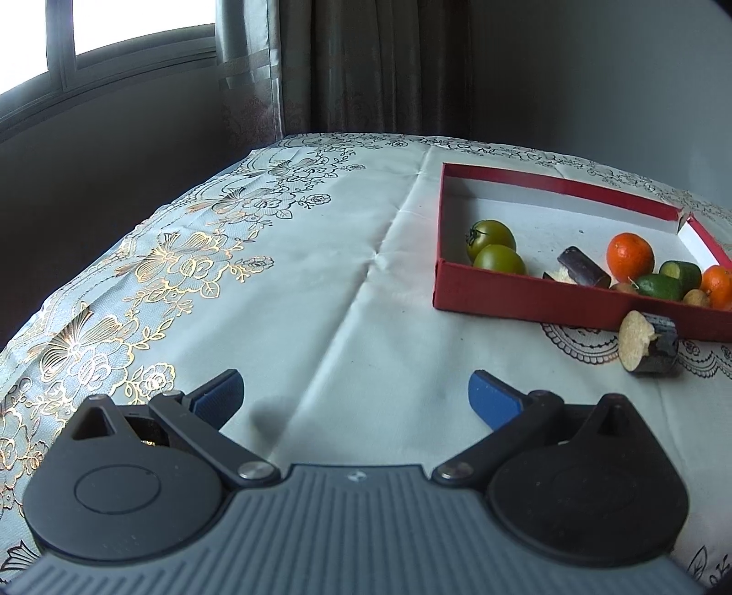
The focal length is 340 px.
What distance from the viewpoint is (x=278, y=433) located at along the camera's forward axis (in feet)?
0.465

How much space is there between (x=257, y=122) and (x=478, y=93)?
89.6cm

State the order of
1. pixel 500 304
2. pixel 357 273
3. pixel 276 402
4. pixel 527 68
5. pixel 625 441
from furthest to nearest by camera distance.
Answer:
pixel 527 68, pixel 357 273, pixel 500 304, pixel 276 402, pixel 625 441

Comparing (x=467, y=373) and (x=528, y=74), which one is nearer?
(x=467, y=373)

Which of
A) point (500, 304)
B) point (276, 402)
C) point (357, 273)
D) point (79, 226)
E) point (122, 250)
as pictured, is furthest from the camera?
point (79, 226)

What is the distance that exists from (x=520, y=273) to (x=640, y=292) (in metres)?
0.109

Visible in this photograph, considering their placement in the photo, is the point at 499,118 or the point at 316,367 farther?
the point at 499,118

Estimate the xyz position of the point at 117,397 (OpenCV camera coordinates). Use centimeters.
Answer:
(-13.5, 6.1, 15.1)

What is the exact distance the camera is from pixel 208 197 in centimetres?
37.8

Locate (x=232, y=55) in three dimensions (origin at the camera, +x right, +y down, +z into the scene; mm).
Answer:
(-272, -511, 579)

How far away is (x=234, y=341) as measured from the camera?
189mm

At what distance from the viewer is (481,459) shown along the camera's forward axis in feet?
0.207

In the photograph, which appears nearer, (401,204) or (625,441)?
(625,441)

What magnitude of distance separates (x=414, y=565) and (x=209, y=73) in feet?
2.841

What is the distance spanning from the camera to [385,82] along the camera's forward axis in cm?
77.8

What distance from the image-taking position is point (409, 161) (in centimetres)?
44.0

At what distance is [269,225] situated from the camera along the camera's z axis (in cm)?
30.3

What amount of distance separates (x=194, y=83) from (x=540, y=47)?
43.23 inches

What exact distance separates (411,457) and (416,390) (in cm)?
3.6

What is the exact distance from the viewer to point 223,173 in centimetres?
46.5

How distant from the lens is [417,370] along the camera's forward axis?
170 mm

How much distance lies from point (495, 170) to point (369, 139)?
0.286 metres

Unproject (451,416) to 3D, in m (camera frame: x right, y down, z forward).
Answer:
(0.044, 0.058, 0.146)
